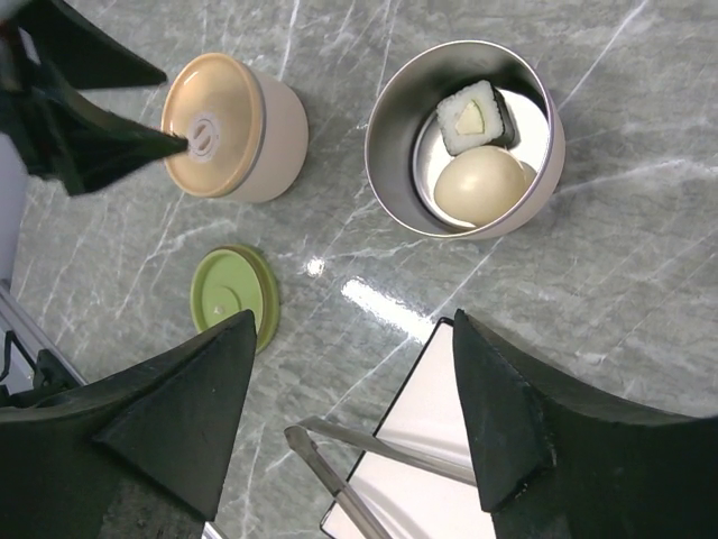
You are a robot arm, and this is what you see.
| viewer distance to pixel (337, 485) | 0.35 metres. |
| viewer distance to pixel (139, 104) | 0.53 metres. |
| viewer distance to pixel (233, 453) | 0.46 metres. |
| viewer distance to pixel (175, 227) | 0.50 metres. |
| viewer distance to pixel (563, 344) | 0.29 metres. |
